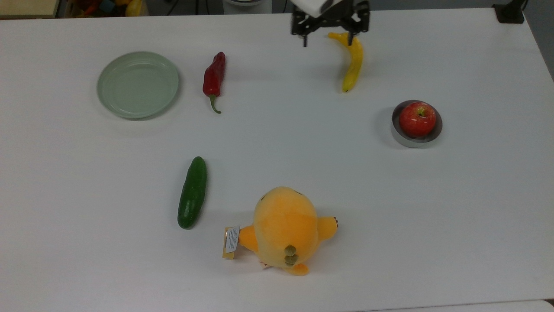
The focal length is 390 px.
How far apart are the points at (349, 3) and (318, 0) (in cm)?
9.2
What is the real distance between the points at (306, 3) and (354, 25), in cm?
18.8
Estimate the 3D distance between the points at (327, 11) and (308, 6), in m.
0.076
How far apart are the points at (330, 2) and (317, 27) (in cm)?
12.1
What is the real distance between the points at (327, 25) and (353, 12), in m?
0.055
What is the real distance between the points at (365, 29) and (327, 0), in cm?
17.6
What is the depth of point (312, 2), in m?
0.610
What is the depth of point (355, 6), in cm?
72.2
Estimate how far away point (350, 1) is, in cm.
67.0
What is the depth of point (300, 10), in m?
0.720
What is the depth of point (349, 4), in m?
0.674
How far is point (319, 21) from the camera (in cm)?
73.1
